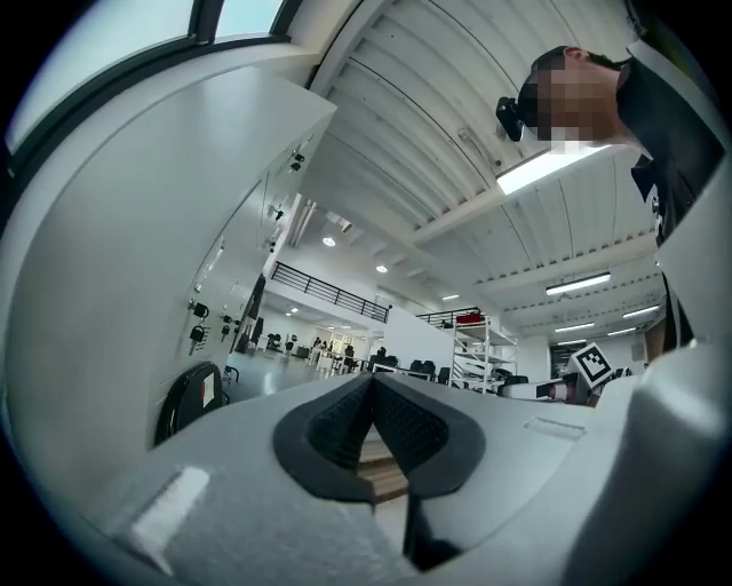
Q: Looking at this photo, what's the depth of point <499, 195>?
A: 135.8 centimetres from the camera.
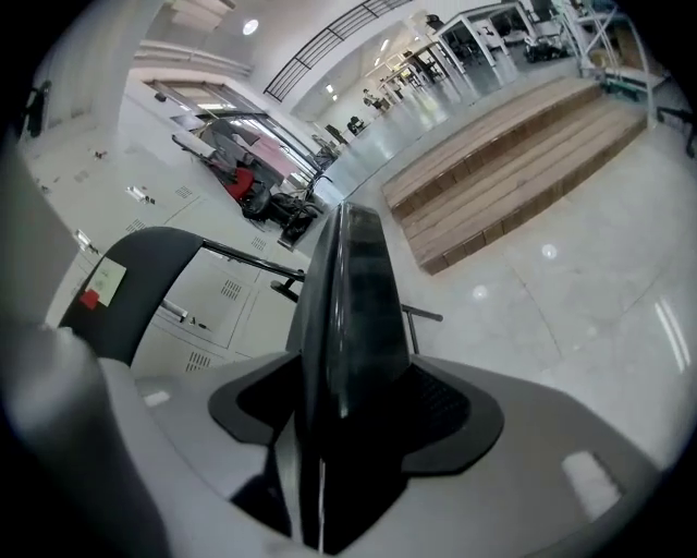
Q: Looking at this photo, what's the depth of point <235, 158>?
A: 105.2 centimetres from the camera.
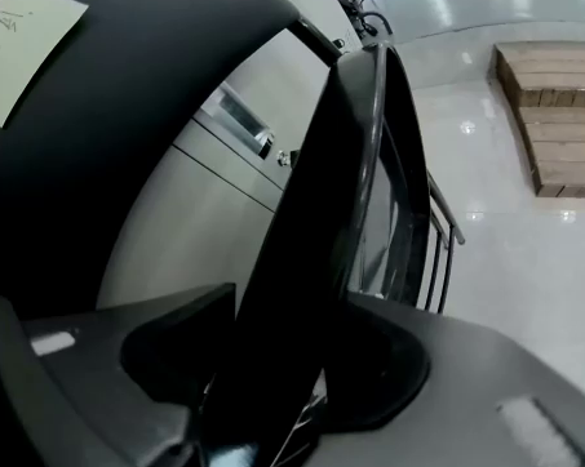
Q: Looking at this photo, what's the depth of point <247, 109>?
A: 16.7 centimetres from the camera.
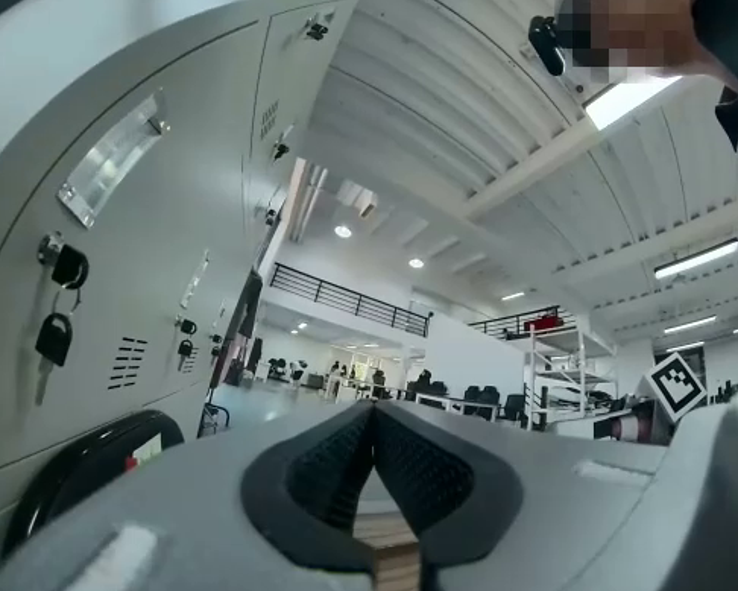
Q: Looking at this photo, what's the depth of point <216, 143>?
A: 21.4 centimetres from the camera.
